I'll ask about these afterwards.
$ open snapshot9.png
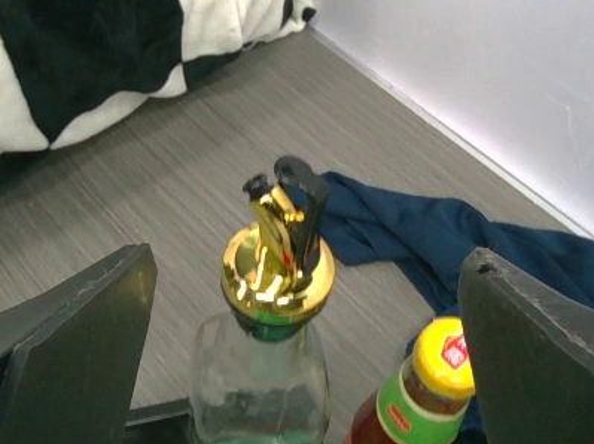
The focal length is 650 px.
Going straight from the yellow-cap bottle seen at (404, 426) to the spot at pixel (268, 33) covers forty-six centimetres.
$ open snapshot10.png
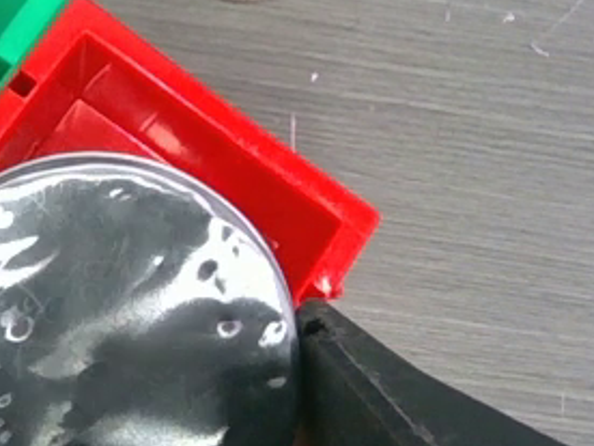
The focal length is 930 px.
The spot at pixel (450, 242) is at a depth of thirty-nine centimetres.
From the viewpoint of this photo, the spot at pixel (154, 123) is thirty-three centimetres away.
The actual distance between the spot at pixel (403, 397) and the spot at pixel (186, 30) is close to twenty-nine centimetres.
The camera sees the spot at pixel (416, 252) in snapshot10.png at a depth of thirty-nine centimetres.
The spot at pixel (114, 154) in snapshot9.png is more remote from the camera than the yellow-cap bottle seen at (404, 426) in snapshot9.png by twenty-seven centimetres.
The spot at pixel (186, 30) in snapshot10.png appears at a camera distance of thirty-seven centimetres.
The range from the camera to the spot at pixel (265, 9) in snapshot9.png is sixty-one centimetres.
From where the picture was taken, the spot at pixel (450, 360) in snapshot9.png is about twenty-seven centimetres away.
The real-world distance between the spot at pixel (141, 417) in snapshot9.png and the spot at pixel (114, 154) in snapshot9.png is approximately twenty-eight centimetres.
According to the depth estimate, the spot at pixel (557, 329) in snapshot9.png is nine centimetres from the camera.
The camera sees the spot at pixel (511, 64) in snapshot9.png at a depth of fifty-seven centimetres.
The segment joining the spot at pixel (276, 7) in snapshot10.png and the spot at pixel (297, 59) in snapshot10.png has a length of two centimetres.
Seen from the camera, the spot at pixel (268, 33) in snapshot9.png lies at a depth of sixty-five centimetres.
